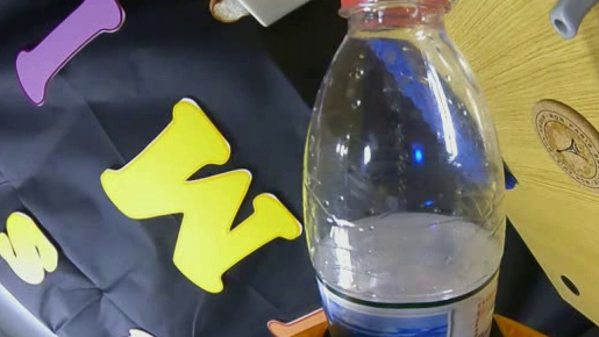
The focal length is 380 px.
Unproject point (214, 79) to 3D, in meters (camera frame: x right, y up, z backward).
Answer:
(-0.153, 0.168, -0.616)

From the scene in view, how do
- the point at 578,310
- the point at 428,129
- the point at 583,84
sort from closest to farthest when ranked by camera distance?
the point at 428,129 < the point at 583,84 < the point at 578,310

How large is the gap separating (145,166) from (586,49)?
69.1cm

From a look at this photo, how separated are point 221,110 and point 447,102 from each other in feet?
1.866

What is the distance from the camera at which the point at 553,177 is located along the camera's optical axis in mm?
343

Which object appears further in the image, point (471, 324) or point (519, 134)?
point (519, 134)

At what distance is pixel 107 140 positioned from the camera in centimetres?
67.7

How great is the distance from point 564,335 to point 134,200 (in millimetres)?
982

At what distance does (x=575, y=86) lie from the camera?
0.648 feet

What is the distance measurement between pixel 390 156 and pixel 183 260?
694 millimetres

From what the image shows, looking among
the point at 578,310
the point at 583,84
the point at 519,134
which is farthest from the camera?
the point at 578,310

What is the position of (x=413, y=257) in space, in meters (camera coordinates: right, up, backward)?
(0.028, -0.026, -0.090)

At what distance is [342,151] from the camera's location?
9.6cm

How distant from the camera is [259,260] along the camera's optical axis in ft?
2.223

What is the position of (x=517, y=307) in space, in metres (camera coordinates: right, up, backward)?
(0.437, -0.343, -0.634)

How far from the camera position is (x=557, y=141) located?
0.277m

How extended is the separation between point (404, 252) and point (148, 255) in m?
0.741

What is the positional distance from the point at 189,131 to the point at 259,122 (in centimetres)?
13.5

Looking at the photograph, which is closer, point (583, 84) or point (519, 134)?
point (583, 84)

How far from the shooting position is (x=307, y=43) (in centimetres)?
58.3

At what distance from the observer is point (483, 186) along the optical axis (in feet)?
0.295

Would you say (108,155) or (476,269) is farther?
(108,155)

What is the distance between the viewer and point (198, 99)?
62.8 centimetres
